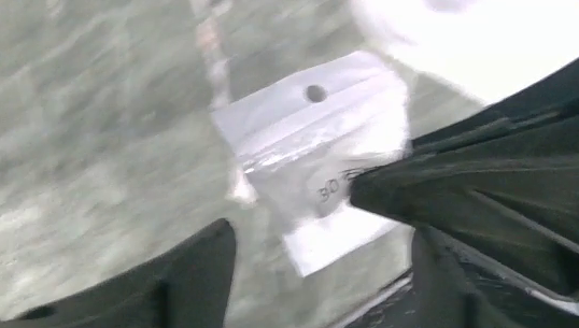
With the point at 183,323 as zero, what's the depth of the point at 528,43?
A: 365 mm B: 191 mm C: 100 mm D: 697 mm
B

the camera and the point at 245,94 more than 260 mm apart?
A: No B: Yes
A

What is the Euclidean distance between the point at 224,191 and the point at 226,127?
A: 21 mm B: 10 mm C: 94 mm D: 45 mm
C

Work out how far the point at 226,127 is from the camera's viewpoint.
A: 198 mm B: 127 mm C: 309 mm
B

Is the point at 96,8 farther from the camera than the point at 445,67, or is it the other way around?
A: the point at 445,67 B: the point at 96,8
A

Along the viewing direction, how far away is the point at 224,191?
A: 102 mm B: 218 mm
B

